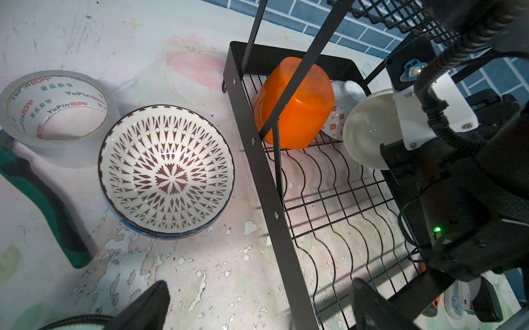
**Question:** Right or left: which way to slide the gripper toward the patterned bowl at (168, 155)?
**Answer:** Left, I think.

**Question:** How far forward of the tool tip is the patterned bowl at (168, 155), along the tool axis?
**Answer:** Approximately 140 mm.

